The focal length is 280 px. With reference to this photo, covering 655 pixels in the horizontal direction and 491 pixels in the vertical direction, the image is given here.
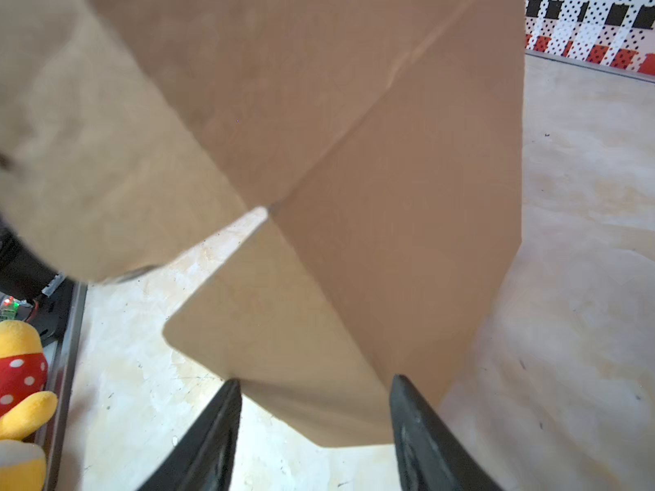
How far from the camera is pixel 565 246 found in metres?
0.243

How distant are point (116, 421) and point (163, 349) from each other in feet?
0.210

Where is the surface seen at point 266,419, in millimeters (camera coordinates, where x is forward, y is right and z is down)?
(216, -48, 127)

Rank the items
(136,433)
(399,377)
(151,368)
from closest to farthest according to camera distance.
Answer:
1. (399,377)
2. (136,433)
3. (151,368)

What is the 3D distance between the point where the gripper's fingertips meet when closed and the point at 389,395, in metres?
0.027

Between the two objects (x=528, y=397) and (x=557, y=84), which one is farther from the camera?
(x=557, y=84)

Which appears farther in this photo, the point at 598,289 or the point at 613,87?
the point at 613,87

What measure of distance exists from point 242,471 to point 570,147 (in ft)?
1.374

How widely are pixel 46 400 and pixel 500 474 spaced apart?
1.148 ft

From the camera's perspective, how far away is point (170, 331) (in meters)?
0.078

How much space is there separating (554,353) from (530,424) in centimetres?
5.0

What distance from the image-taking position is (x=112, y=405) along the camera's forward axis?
25.1 cm

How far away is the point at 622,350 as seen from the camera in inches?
7.68

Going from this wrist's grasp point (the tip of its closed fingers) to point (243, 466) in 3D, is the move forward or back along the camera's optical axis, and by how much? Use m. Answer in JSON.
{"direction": "forward", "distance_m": 0.106}

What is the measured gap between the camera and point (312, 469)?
0.631ft

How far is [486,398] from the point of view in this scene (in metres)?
0.195

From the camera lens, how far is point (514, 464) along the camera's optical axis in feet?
0.571

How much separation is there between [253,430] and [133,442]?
4.37 inches

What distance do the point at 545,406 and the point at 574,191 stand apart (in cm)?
19.3

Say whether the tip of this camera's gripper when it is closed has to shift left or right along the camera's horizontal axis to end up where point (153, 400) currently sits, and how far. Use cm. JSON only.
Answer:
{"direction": "left", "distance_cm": 15.2}

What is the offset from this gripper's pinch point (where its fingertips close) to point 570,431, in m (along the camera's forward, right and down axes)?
(0.082, 0.153, 0.057)

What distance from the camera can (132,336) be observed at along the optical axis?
29.0cm

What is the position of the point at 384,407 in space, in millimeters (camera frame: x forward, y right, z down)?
(101, 20, 54)

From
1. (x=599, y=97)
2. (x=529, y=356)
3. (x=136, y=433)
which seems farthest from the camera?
(x=599, y=97)

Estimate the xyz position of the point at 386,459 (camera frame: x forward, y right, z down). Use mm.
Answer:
(187, 38, 132)

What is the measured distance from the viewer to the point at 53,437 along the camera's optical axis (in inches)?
9.65

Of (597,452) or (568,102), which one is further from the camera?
(568,102)
